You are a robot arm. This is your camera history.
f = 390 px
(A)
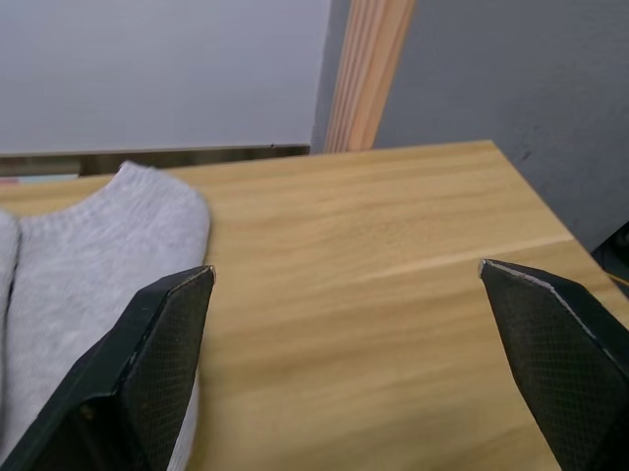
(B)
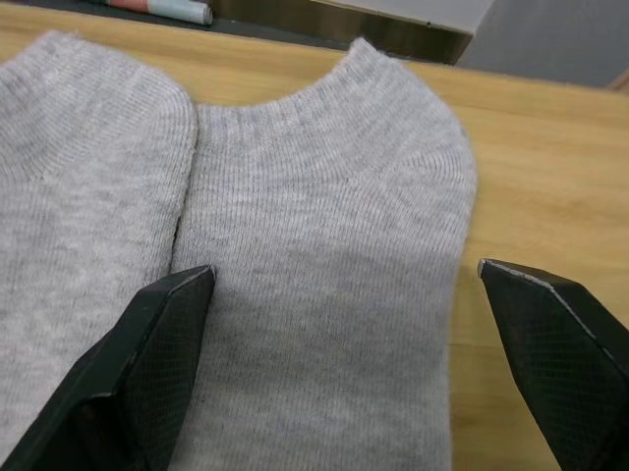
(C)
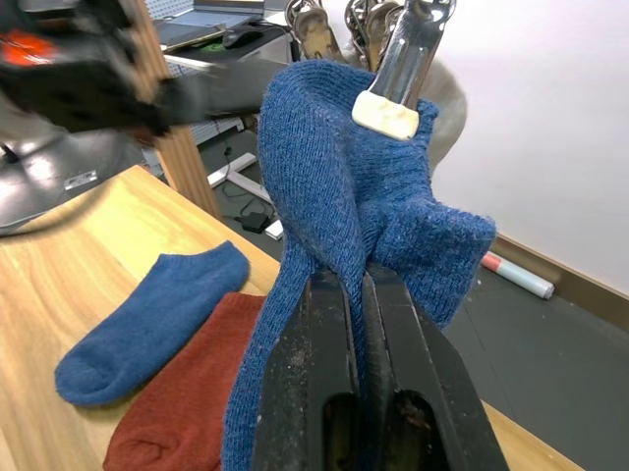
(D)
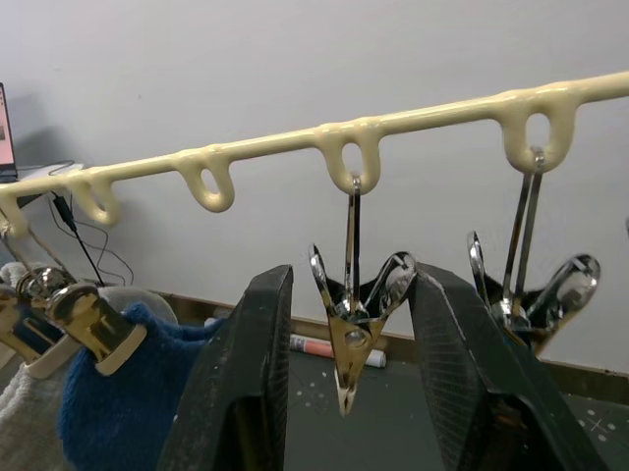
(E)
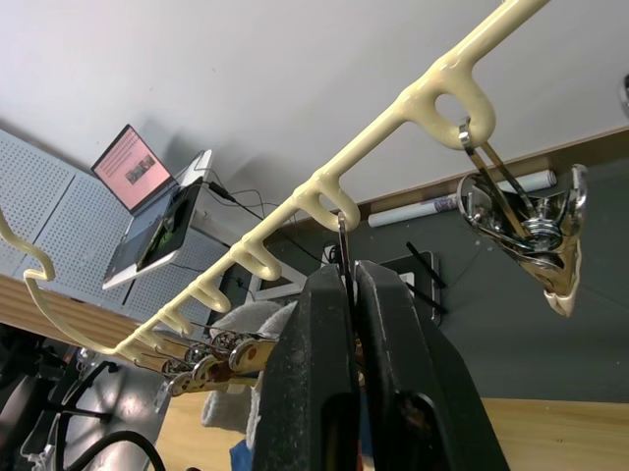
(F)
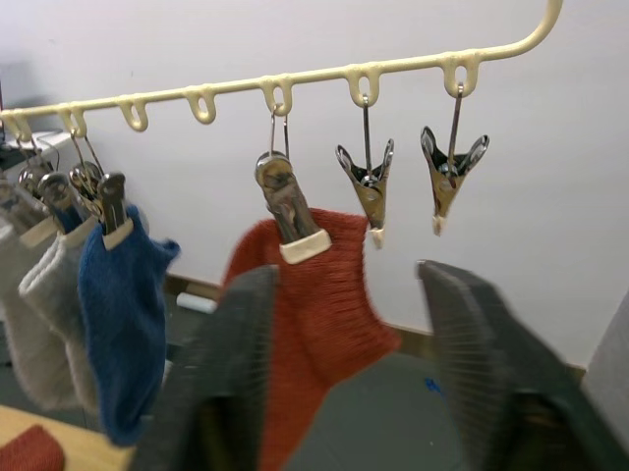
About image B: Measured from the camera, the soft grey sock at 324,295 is ten centimetres away.
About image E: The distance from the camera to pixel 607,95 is eighty-two centimetres.
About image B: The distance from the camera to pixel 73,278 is nine centimetres.
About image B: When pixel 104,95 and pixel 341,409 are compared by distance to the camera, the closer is pixel 341,409.
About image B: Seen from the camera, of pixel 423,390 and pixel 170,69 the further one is pixel 170,69.
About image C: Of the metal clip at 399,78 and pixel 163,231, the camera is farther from pixel 163,231.
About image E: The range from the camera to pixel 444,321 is one hundred four centimetres.
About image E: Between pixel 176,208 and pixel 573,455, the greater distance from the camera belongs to pixel 176,208.
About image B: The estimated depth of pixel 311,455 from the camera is eight centimetres.
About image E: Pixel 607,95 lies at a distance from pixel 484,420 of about one hundred three centimetres.
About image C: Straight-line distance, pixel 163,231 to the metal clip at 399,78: thirty-four centimetres.
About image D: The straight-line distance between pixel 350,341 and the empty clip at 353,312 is one centimetre.
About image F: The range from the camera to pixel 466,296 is eight centimetres.
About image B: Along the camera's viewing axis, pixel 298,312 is nine centimetres out.
